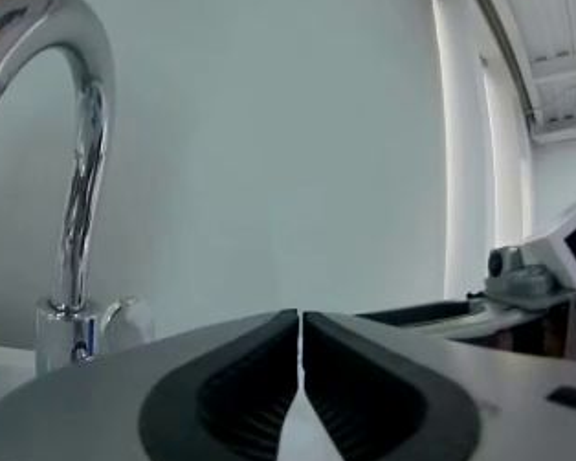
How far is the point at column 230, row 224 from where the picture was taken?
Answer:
18.9 inches.
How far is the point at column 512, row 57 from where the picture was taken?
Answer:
70.6 inches.
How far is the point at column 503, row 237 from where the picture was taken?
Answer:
67.4 inches.
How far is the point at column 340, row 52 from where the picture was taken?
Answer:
25.6 inches.
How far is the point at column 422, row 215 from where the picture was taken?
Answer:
37.8 inches.
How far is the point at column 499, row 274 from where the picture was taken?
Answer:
6.6 inches.
